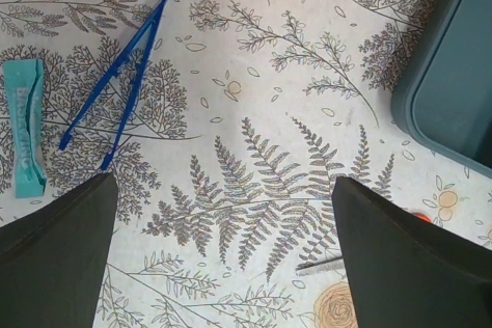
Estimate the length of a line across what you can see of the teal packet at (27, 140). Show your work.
True span ≈ 7.6 cm
Endpoints: (22, 59), (31, 197)
Span in pixels = √((31 − 22)² + (197 − 59)²) = 138 px
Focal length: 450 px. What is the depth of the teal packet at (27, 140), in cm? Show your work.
Distance from the camera = focal length × true span ÷ span in pixels = 450 × 7.6 ÷ 138 = 24.8 cm
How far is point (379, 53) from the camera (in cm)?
26.8
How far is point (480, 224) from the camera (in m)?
0.291
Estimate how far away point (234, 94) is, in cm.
26.0
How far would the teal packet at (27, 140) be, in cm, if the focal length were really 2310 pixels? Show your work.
Distance from the camera = focal length × true span ÷ span in pixels = 2310 × 7.6 ÷ 138 = 127.2 cm
